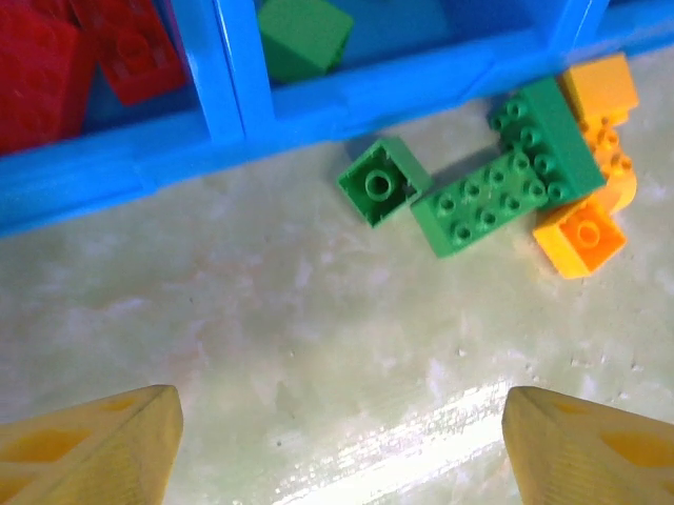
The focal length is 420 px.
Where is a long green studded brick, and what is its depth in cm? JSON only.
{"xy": [534, 123], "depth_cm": 21.2}
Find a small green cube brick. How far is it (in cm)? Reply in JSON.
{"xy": [387, 178], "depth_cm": 19.7}
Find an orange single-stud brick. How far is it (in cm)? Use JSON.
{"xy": [579, 236], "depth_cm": 21.5}
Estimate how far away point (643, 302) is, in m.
0.239
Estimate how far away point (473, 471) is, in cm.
20.6
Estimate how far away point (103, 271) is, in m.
0.190
